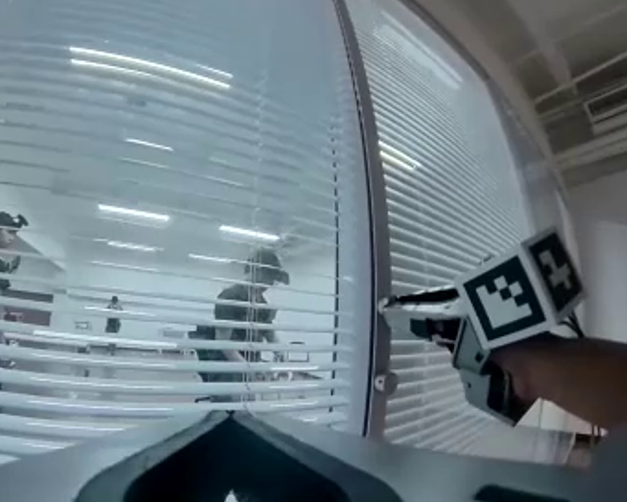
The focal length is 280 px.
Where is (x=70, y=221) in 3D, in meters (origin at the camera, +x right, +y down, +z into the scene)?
(-0.211, -0.033, 0.186)

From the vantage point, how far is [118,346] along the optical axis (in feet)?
0.62

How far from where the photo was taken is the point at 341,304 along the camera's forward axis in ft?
1.15

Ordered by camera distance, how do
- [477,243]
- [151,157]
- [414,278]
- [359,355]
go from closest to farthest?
[151,157] < [359,355] < [414,278] < [477,243]

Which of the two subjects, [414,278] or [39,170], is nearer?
[39,170]

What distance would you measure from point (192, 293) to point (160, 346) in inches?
2.34

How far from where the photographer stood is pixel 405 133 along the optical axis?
0.54 metres

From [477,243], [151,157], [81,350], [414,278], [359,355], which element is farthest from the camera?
[477,243]

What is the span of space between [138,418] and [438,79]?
1.03m

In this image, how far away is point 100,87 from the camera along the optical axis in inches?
8.62

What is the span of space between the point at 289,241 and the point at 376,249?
12.7cm

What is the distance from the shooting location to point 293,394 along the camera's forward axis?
284 millimetres

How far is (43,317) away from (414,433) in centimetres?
51.4

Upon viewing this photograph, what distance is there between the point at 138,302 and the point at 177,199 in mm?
111

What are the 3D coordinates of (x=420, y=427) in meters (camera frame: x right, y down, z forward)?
(0.187, 0.274, 0.406)

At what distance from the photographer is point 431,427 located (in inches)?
16.77

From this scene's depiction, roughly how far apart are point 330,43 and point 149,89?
0.37 meters

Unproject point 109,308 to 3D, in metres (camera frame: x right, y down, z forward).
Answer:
(-0.173, 0.047, 0.191)

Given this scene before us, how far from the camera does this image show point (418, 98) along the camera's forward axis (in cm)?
63.5

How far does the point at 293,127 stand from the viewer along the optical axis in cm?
36.6

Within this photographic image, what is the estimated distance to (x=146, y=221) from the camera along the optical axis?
23.1cm

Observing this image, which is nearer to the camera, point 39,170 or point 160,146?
point 39,170

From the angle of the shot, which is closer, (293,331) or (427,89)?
(293,331)
